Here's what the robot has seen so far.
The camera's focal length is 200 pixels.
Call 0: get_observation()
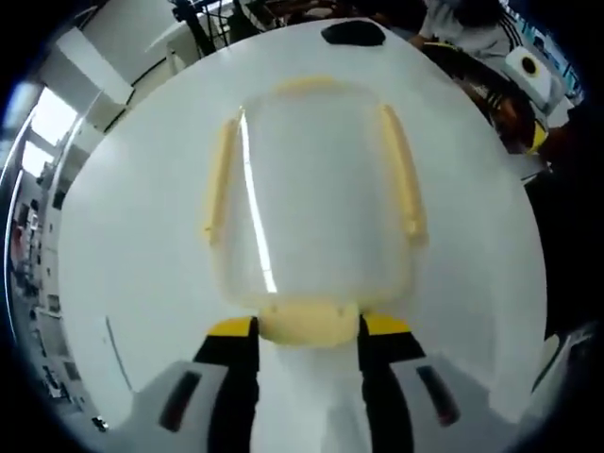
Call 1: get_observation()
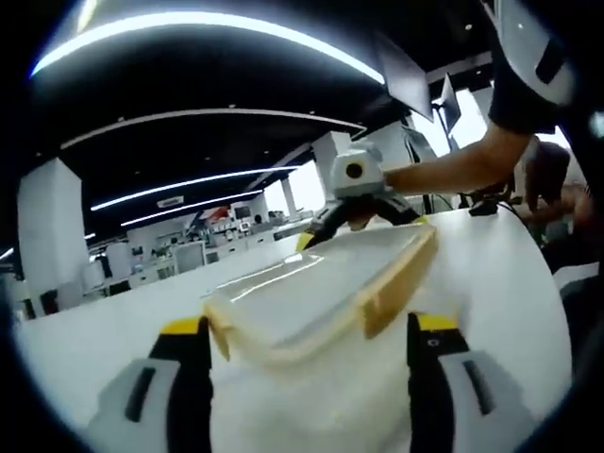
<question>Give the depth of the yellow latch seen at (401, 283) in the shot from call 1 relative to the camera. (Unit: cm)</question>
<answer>The yellow latch seen at (401, 283) in the shot from call 1 sits about 10 centimetres away.</answer>
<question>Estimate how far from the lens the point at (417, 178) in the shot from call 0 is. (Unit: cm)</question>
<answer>About 14 centimetres from the camera.</answer>
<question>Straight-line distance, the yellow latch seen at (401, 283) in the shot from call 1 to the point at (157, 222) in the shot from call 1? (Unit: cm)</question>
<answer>It comes to 648 centimetres.</answer>
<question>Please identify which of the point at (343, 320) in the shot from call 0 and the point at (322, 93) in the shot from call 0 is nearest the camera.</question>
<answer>The point at (343, 320) in the shot from call 0, it seems.</answer>
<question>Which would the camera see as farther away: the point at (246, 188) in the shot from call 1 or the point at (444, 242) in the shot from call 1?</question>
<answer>The point at (246, 188) in the shot from call 1 is further away.</answer>
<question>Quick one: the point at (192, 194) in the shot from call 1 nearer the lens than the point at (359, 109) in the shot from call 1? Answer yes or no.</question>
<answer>No</answer>
